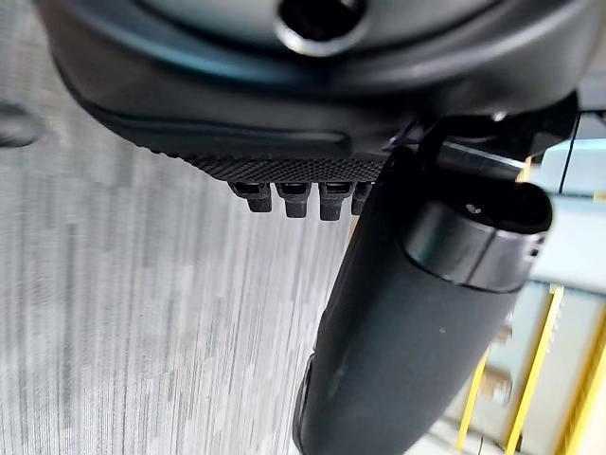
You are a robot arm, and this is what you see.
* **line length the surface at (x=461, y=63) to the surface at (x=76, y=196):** 26.7 inches
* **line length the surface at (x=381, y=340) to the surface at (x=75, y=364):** 30.5 inches
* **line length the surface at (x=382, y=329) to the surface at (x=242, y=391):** 46.6 inches
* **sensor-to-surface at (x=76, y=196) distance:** 21.0 inches
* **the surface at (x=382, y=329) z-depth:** 2.6 inches
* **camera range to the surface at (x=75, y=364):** 23.4 inches
